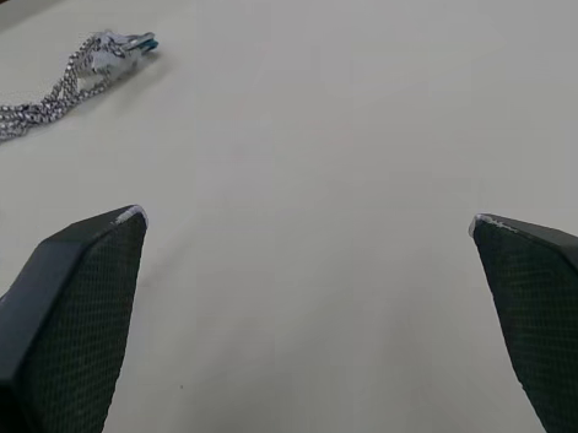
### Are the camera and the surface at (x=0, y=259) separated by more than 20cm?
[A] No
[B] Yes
[A]

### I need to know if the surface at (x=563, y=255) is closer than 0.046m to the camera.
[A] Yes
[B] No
[B]

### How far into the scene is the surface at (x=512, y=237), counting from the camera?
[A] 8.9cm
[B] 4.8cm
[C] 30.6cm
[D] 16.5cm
[A]

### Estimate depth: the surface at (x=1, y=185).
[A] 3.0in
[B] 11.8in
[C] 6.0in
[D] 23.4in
[C]

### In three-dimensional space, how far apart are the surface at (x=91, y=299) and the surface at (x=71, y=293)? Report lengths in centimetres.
0.7cm

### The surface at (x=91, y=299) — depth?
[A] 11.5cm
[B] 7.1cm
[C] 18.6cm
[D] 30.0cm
[B]

